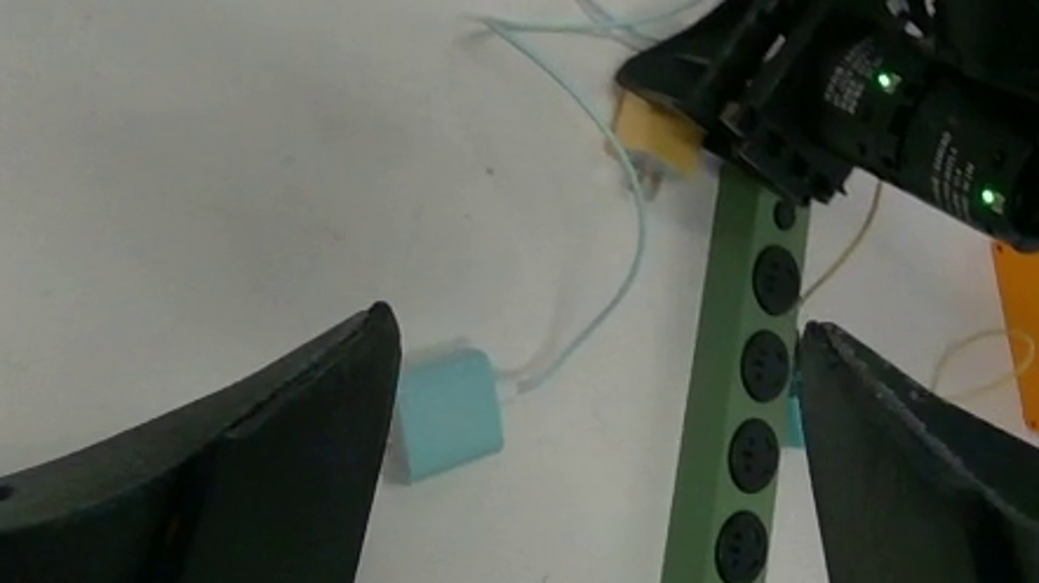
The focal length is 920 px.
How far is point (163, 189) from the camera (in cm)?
30.6
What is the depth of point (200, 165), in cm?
31.5
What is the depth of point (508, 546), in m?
0.390
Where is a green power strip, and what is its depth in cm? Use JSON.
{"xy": [748, 309], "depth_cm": 46.3}
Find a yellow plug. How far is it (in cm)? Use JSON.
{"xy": [661, 139], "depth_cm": 44.7}
